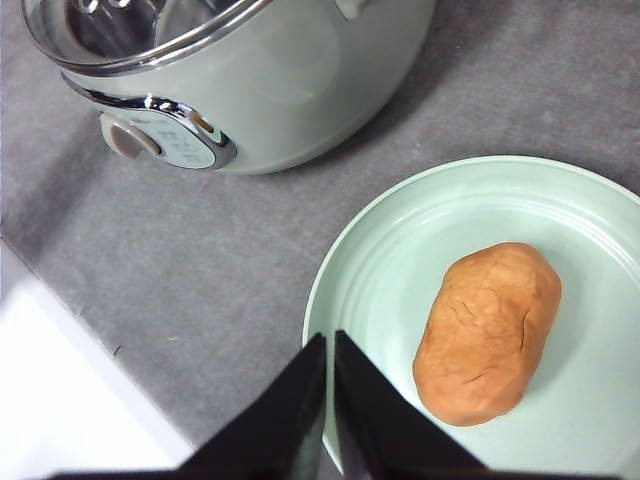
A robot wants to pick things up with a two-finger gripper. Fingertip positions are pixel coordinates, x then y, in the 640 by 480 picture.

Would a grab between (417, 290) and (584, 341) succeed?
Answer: Yes

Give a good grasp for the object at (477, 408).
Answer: [[419, 304], [565, 365]]

